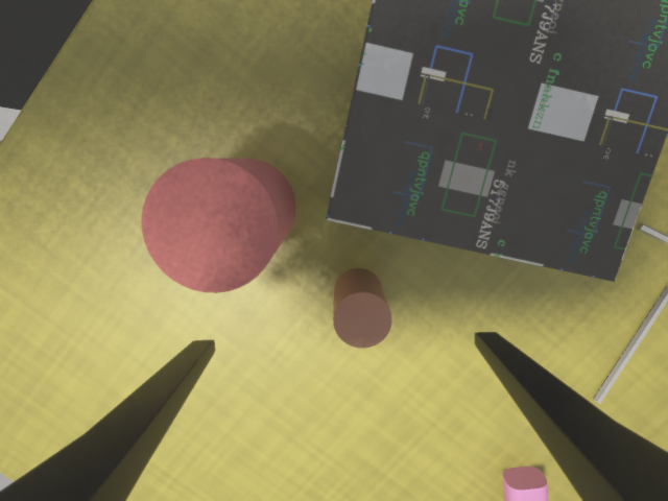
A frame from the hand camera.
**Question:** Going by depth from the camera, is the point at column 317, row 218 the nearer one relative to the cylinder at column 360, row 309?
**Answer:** no

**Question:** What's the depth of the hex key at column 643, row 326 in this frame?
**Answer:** about 18.7 cm

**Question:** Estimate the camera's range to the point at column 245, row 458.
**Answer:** about 20.4 cm

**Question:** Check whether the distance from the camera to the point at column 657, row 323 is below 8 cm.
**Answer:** no

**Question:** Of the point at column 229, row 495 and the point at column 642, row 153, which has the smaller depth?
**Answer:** the point at column 642, row 153

